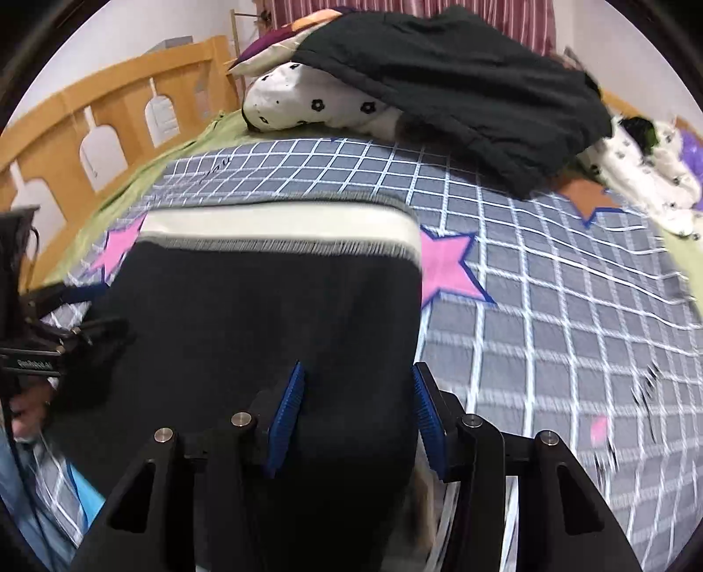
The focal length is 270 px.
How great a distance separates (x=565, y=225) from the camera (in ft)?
0.859

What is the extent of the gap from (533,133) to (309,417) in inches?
15.38

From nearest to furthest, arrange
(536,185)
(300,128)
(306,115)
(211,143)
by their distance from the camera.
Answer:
(536,185)
(306,115)
(300,128)
(211,143)

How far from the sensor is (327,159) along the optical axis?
1.221ft

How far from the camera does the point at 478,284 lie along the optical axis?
8.33 inches

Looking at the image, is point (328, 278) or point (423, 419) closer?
point (423, 419)

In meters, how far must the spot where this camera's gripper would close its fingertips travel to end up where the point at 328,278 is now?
0.053

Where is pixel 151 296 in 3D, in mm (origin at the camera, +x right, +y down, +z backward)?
(-162, -3, -170)

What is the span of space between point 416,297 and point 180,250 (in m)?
0.191

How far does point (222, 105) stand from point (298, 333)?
111.3cm

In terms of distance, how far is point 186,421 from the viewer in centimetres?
12.1

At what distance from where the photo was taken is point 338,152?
378 mm

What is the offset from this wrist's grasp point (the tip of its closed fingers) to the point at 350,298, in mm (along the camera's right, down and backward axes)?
(-4, -37, -7)

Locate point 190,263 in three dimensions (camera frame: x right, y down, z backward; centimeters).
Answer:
(-12.8, -2.8, -18.0)

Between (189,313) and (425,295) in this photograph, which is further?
(425,295)

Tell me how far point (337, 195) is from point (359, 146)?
0.277 meters

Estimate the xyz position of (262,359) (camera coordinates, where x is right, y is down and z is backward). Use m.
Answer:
(-0.049, 0.031, -0.134)

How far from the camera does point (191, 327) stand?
0.150m

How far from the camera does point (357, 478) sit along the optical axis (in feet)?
0.311

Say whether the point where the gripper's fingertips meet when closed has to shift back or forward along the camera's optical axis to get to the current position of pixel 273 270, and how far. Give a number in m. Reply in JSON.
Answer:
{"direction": "forward", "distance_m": 0.028}

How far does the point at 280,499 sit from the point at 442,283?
0.190 meters

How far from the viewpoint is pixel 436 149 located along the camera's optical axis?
14.60 inches

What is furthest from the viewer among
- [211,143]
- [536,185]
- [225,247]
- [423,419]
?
[211,143]

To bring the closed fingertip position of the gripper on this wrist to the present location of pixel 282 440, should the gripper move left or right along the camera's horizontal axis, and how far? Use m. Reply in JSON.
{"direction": "left", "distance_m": 0.025}

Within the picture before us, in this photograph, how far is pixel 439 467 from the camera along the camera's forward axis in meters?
0.068

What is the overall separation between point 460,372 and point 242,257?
0.164 metres

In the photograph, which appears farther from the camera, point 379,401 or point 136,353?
point 136,353
